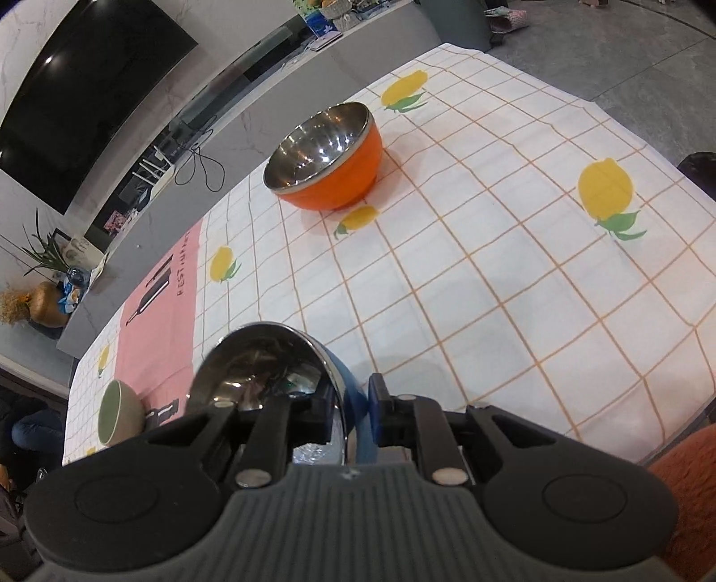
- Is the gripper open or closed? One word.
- Open
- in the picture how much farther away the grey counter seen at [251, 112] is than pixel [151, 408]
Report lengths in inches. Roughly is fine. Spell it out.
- thirty-three inches
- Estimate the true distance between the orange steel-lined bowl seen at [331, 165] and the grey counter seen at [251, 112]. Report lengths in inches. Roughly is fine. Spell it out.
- fifty inches
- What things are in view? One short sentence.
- An orange bowl, a blue bowl, a small green cup and a lemon-patterned tablecloth are in view, with a TV and a counter behind.
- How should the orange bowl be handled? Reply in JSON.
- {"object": "orange bowl", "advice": "Grip it gently by the rim and keep it level."}
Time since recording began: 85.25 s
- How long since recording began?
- 85.25 s
